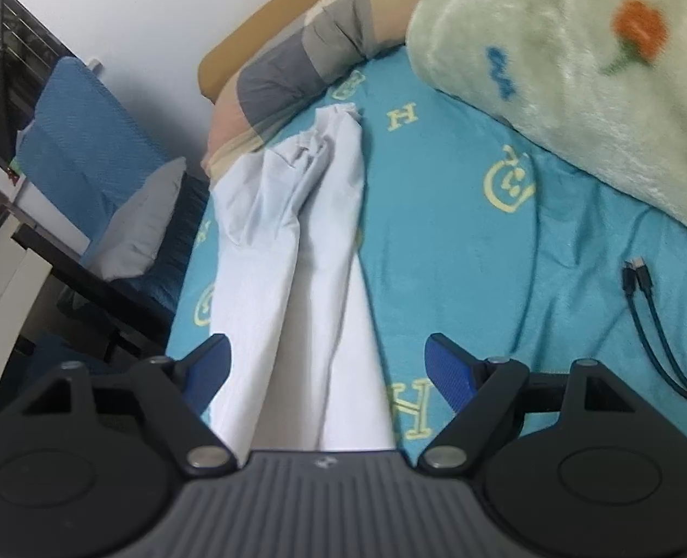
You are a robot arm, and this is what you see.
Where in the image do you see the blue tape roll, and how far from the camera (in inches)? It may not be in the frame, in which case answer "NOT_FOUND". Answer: NOT_FOUND
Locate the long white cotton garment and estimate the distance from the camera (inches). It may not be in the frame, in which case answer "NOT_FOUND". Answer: (306, 255), 16 inches
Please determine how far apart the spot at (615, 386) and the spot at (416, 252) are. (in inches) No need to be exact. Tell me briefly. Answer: ~11 inches
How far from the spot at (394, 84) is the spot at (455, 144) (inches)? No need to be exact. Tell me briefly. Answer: Roughly 8 inches.
